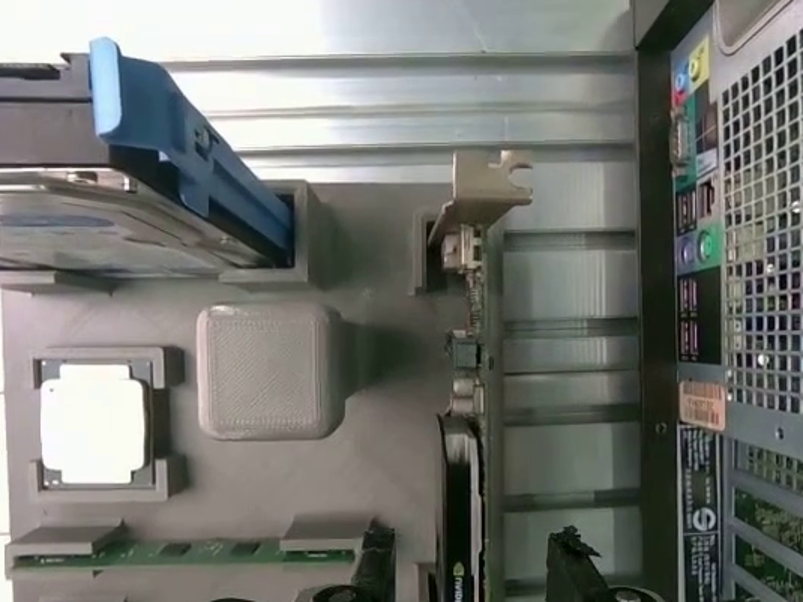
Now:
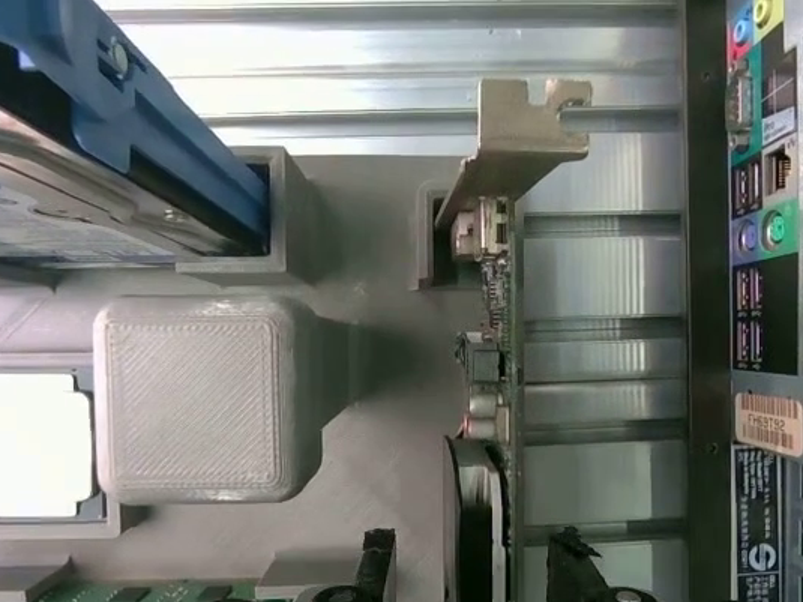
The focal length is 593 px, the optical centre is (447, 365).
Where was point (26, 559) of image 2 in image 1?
[87, 520]
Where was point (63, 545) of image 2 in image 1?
[119, 508]
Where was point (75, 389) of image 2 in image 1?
[131, 377]
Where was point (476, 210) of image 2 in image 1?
[458, 234]
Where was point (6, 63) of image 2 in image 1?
[152, 159]
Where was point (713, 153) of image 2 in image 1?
[660, 181]
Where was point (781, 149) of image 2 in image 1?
[708, 181]
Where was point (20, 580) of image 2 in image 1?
[85, 535]
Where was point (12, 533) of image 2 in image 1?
[78, 497]
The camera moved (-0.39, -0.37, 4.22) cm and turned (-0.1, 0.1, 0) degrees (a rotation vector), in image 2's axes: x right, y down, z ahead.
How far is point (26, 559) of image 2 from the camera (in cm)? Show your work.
Match in image 1: (87, 520)
Lens distortion: small
Corrected for the turn = (87, 520) rotated by (0.1, -0.1, 0) degrees = (86, 519)
Shift in x = 86 - 26 = 60 px
Pixels from centre = 86 - 447 = -361 px
Depth = (focal length * move right - pixels from centre * move ahead) / shift = (593 * (-0.39) - (-361) * 4.22) / 60 = (-231.27 - (-1523.42)) / 60 = 1292.15 / 60 = 21.5 cm
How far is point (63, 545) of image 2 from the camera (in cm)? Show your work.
Match in image 1: (119, 508)
Lens distortion: small
Corrected for the turn = (119, 508) rotated by (0.1, -0.1, 0) degrees = (118, 507)
Shift in x = 118 - 63 = 55 px
Pixels from centre = 118 - 447 = -329 px
Depth = (focal length * move right - pixels from centre * move ahead) / shift = (593 * (-0.39) - (-329) * 4.22) / 55 = (-231.27 - (-1388.38)) / 55 = 1157.11 / 55 = 21.0 cm
